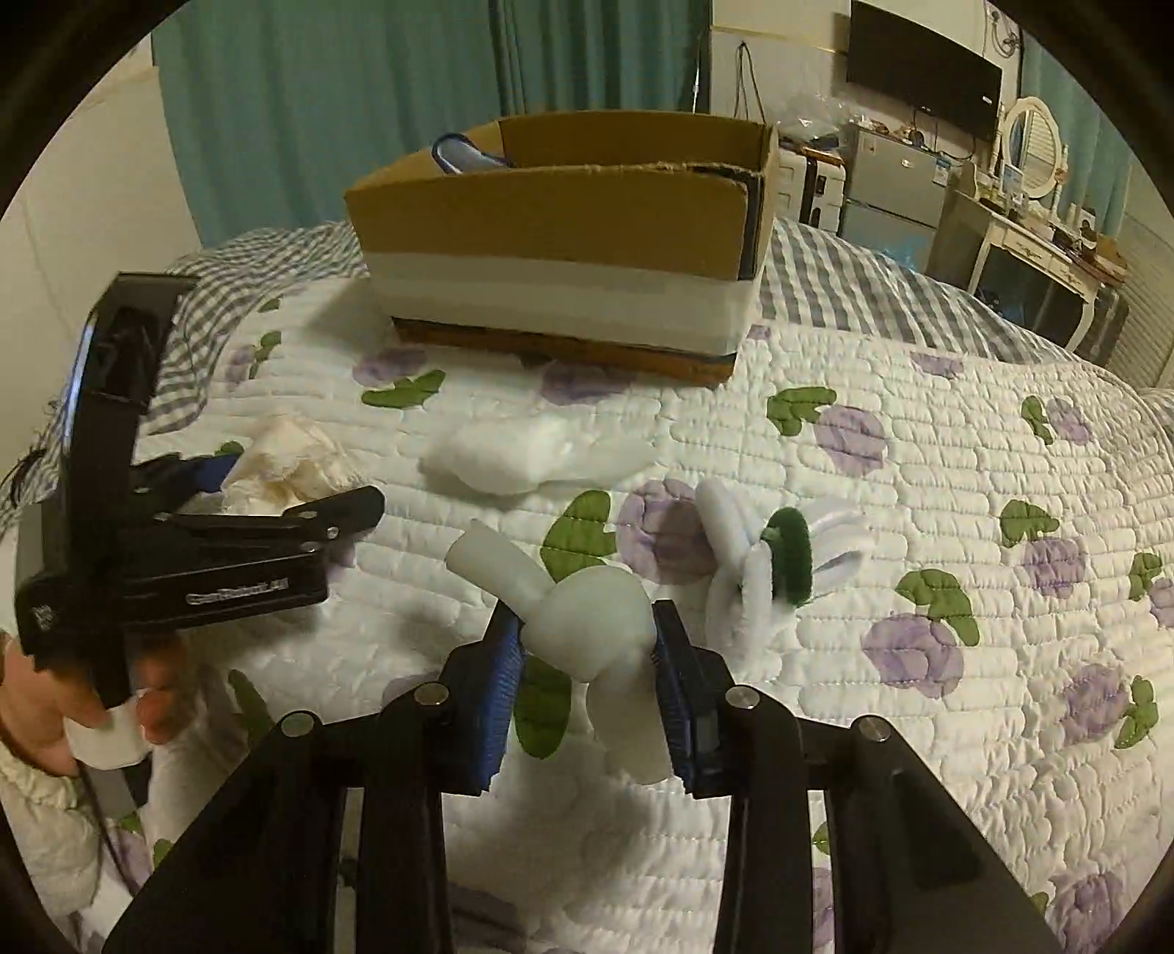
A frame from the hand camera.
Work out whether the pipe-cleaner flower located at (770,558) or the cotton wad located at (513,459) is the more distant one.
cotton wad
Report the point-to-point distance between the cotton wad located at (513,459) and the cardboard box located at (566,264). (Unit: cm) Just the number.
9.2
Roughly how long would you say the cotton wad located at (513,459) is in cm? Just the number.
10.5
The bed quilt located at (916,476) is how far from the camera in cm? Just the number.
18.6
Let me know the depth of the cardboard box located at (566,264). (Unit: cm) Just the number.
18.3
